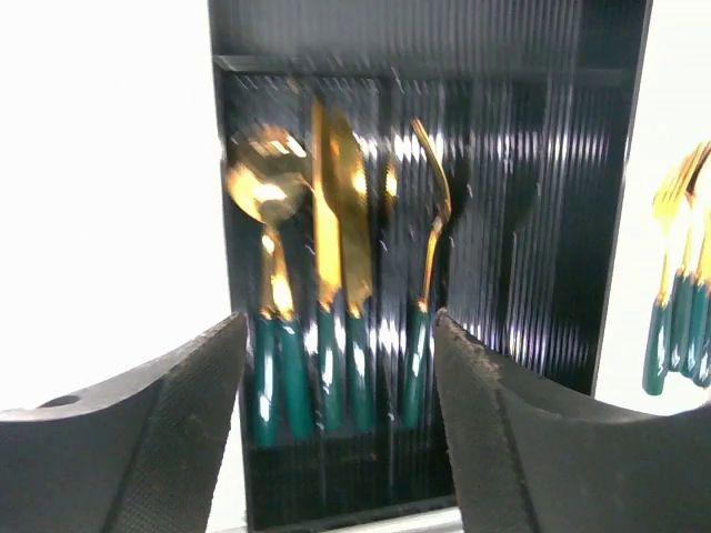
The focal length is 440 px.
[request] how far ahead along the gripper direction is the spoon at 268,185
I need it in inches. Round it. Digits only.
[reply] 4
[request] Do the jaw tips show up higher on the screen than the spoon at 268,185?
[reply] no
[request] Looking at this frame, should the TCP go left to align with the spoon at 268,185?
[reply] yes
